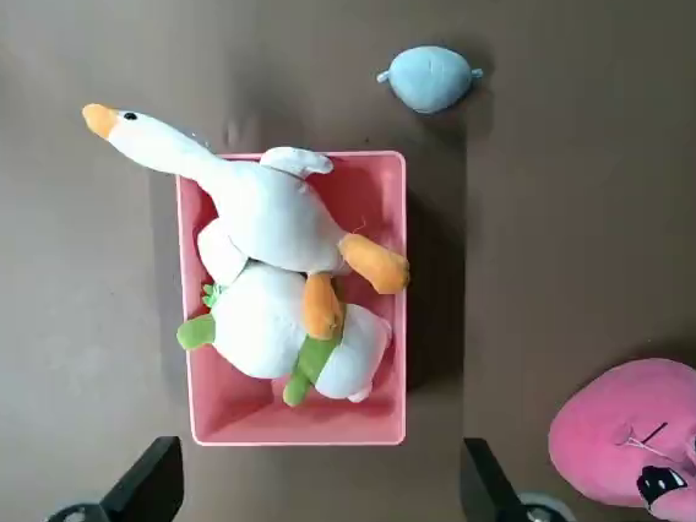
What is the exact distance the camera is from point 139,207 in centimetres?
60.7

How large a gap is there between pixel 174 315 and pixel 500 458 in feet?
1.544

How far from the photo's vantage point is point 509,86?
1.894 feet

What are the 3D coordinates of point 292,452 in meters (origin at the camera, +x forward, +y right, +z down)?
(0.629, -0.075, 0.258)

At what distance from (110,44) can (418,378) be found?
0.568 m

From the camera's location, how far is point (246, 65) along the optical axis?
1.923 ft

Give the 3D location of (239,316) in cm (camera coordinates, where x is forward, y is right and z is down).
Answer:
(50.3, -11.5, 5.9)

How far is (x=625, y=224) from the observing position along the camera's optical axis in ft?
1.927

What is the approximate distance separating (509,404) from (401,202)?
31.4cm

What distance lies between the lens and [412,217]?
1.954ft

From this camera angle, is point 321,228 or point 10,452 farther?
point 10,452

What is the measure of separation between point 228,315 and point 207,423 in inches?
5.20

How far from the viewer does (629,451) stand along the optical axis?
48.4 centimetres

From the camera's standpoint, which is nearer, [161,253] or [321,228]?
[321,228]

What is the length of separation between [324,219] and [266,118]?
0.545ft

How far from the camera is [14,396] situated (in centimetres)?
63.5

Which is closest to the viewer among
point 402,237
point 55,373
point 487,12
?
point 402,237

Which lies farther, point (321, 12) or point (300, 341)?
point (321, 12)

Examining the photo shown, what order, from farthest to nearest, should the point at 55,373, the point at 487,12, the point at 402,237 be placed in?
1. the point at 55,373
2. the point at 487,12
3. the point at 402,237

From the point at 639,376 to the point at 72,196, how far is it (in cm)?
72.7

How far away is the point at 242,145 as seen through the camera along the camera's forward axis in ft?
1.951

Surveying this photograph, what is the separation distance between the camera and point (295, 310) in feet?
1.676

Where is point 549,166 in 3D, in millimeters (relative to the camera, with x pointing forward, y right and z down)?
(584, 248, -117)
